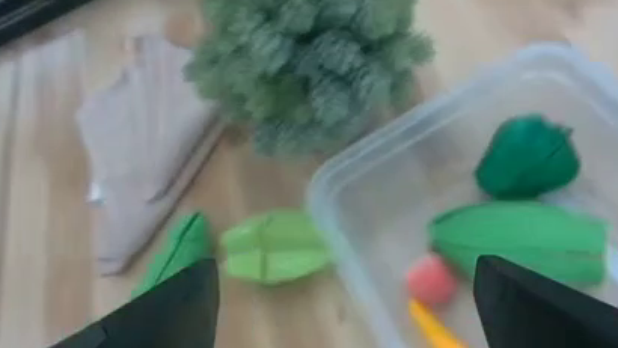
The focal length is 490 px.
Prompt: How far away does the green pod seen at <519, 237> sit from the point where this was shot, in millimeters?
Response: 250 millimeters

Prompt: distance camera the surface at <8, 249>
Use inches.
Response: 16.6 inches

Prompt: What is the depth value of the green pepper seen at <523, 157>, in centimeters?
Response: 27.3 centimeters

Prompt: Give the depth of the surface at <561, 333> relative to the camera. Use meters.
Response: 0.076 meters

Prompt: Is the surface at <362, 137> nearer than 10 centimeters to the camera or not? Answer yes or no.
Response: no

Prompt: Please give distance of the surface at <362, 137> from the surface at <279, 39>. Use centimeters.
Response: 8.4 centimeters

